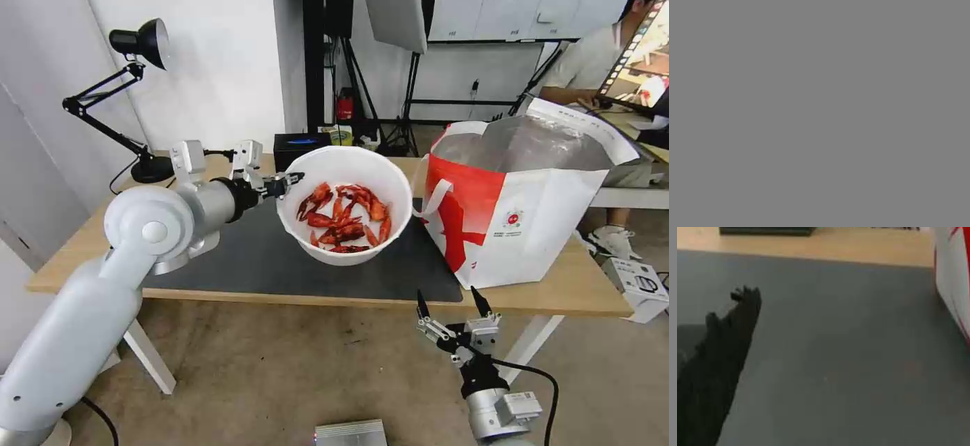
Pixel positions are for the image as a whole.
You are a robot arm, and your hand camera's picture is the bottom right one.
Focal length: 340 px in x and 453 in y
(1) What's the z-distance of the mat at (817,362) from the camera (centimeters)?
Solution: roughly 32.5 cm
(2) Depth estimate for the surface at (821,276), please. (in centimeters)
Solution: roughly 51.0 cm
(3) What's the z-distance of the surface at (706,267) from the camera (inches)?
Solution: roughly 22.6 in
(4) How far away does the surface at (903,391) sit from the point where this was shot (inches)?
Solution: roughly 11.0 in
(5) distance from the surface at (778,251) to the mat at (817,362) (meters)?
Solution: roughly 0.354 m
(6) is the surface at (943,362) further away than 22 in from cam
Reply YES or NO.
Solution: NO
